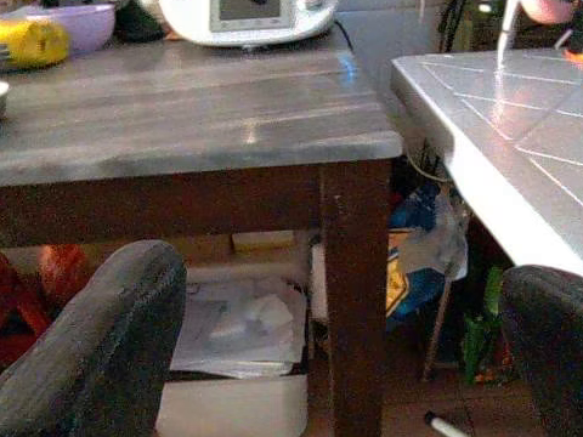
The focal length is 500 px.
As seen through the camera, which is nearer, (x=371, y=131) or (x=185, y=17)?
(x=371, y=131)

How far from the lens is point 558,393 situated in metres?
0.079

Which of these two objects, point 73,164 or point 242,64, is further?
point 242,64

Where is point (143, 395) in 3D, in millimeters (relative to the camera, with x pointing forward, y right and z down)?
(78, -23, 28)

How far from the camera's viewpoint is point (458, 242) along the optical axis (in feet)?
2.590

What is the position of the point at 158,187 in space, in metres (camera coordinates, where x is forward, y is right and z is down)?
(0.419, -0.110, -0.026)

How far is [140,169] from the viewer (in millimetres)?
407

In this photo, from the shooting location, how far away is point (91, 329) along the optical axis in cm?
6.9

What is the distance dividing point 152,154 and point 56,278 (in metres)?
0.776

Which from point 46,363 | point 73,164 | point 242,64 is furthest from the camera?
point 242,64

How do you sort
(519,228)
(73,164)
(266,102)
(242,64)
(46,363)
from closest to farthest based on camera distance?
1. (46,363)
2. (519,228)
3. (73,164)
4. (266,102)
5. (242,64)

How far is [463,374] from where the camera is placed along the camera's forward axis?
99.9 cm

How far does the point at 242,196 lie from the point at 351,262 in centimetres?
12.6

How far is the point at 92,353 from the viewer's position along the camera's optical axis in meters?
0.065

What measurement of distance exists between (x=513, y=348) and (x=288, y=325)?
792 mm

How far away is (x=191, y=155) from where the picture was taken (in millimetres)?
402

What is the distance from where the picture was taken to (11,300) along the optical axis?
0.873 m

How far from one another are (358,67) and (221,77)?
6.73 inches

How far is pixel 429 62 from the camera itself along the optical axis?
658 mm

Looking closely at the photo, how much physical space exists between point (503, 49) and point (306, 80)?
31.6cm

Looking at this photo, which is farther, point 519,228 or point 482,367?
point 482,367

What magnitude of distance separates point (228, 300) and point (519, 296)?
86.8 centimetres

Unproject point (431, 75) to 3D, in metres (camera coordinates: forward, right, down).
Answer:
(0.592, 0.169, -0.171)
